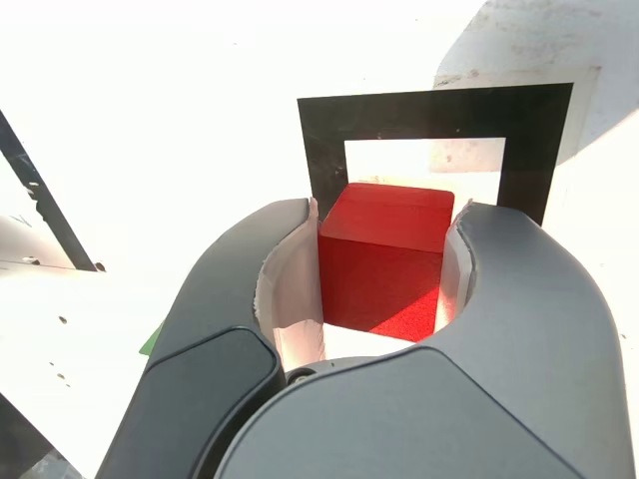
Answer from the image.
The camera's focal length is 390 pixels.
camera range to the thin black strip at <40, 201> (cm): 24.6
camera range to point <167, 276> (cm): 25.2
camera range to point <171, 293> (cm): 26.1
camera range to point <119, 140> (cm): 19.8
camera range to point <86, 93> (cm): 18.7
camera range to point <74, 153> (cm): 21.2
